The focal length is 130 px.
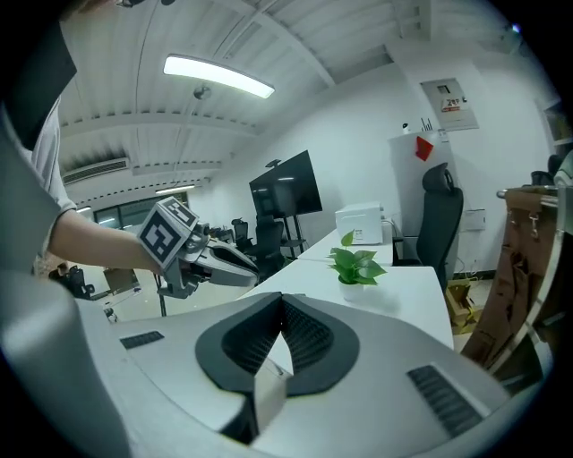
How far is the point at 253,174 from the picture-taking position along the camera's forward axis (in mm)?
2658

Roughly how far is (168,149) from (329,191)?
305.9 cm

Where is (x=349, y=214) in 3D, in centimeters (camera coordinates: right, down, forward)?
(43.6, -8.0, 84.2)

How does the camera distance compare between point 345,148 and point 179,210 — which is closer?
point 179,210

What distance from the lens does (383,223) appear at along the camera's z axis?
120.0cm

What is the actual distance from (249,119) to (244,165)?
3.235 ft

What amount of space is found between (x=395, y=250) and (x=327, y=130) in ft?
5.502

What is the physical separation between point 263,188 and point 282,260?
104.5cm

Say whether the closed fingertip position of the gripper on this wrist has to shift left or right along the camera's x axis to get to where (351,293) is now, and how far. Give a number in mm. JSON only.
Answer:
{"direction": "right", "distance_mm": 240}

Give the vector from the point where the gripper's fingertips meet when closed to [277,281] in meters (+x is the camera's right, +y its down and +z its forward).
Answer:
(-0.024, 0.239, 0.580)

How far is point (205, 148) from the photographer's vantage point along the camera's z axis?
246.7 centimetres

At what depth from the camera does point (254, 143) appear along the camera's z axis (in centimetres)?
245.8

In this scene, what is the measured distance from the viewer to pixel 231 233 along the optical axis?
3.633 m

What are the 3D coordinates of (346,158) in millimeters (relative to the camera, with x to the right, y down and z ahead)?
(806, -864, 1530)

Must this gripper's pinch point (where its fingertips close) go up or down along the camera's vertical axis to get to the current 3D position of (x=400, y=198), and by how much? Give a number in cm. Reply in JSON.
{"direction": "up", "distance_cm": 28.2}

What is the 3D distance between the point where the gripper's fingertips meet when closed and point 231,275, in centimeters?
11.0

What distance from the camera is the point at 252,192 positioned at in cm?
209.0

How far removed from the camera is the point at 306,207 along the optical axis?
1518mm

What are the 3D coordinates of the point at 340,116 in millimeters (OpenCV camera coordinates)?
(740, -1429, 1397)

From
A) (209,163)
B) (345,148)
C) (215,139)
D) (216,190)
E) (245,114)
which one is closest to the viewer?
(345,148)

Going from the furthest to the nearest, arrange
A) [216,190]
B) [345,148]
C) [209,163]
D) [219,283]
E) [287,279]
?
[216,190], [209,163], [345,148], [287,279], [219,283]

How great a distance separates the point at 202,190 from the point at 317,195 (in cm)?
424.8

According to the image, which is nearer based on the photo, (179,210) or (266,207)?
(179,210)

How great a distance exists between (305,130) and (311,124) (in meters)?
0.114

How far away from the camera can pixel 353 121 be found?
1320 millimetres

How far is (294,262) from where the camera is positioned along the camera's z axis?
87.3cm

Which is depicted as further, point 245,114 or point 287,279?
point 245,114
